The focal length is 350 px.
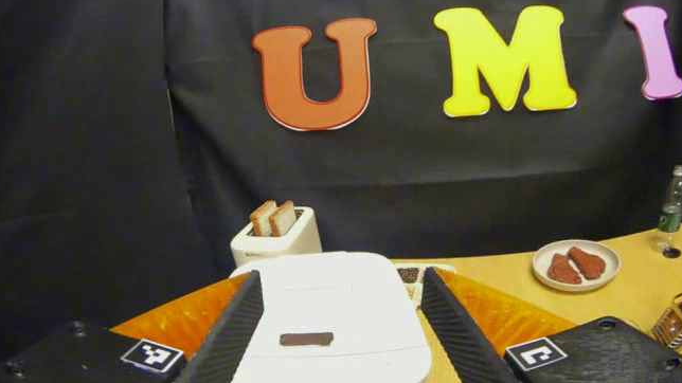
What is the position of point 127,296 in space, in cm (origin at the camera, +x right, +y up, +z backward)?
(-56.0, -35.2, -73.5)

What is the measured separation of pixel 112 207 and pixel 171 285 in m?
0.303

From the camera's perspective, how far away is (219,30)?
0.797 metres

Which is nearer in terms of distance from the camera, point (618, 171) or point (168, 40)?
point (618, 171)

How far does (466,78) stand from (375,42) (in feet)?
0.826

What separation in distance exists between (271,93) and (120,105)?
16.13 inches

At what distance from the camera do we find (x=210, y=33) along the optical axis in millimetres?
796

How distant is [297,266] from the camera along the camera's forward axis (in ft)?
1.567

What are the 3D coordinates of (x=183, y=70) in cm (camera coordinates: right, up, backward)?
(-45.0, 36.5, -81.8)

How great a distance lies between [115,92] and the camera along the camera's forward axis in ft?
2.223

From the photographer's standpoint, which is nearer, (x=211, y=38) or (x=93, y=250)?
(x=93, y=250)

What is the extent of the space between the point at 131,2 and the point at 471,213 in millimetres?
1120

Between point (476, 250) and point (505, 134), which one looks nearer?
point (505, 134)

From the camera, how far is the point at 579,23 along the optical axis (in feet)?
2.004

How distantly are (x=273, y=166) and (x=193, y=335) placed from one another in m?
0.813

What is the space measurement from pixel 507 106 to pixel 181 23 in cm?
93.9

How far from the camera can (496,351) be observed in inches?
3.04

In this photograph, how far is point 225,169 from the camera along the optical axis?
3.043 ft

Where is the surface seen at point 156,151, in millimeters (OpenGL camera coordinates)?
(-497, 98, -806)

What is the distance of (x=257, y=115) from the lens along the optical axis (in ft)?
2.821

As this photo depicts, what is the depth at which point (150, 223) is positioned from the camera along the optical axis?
2.632 feet
